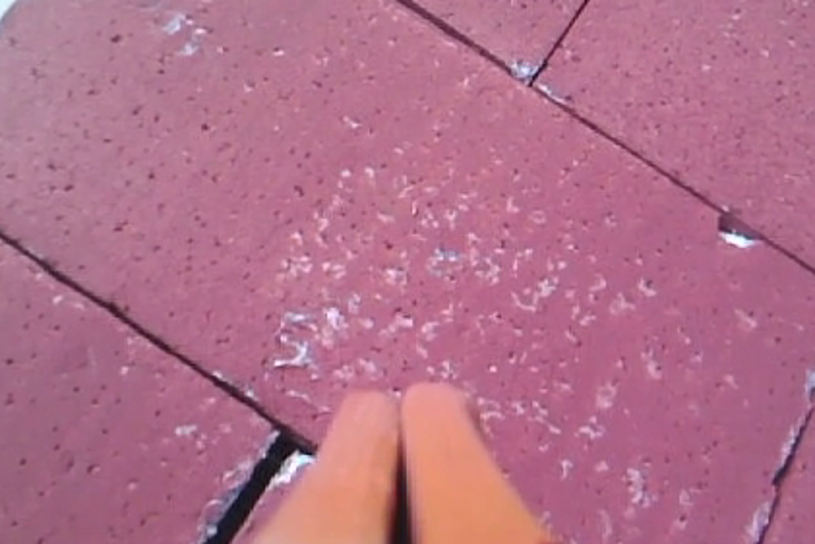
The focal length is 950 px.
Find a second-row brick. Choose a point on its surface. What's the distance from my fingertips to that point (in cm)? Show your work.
Where the fingertips would meet: pixel (406, 459), depth ≈ 12.0 cm
Second-row brick: pixel (376, 190), depth ≈ 25.4 cm
Forward = object depth - fingertip depth = 25.4 - 12.0 = 13.4 cm
Right of the fingertips ≈ -0.9 cm
Down from the fingertips ≈ -3.6 cm
Distance = sqrt(forward^2 + right^2 + down^2) = sqrt(13.4^2 + (-0.9)^2 + (-3.6)^2) = 13.9 cm
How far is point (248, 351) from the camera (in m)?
0.232
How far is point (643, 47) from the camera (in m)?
0.288
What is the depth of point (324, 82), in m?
0.263
